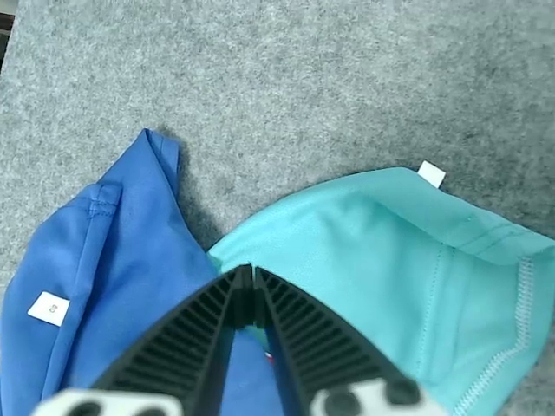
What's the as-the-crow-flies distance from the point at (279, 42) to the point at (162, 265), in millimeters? Approximately 146 mm.
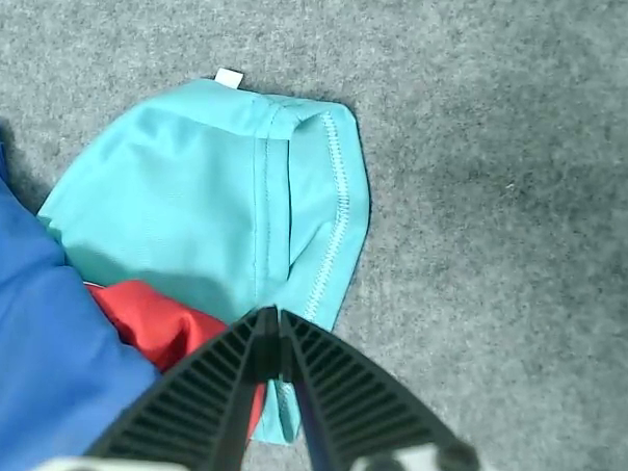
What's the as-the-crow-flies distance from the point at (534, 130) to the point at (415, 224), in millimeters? Approximately 65 mm.
